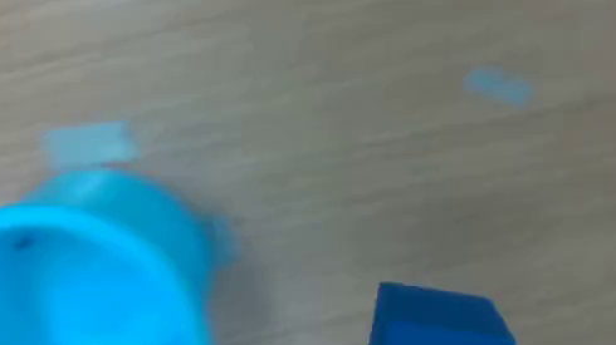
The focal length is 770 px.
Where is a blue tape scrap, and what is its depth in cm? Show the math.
Location: (489, 82)
Opposite edges: (469, 73), (531, 96)
Size in the image = sqrt((531 - 469)^2 + (96 - 73)^2) = 66 px
Real size ≈ 2.5 cm
Distance from the camera = focal length * real size / size in the image = 770 * 2.5 / 66 = 29.2 cm
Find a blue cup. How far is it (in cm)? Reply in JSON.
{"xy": [53, 343], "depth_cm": 32.1}
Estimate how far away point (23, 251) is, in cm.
31.5
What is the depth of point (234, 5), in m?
0.284
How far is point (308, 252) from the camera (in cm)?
31.3
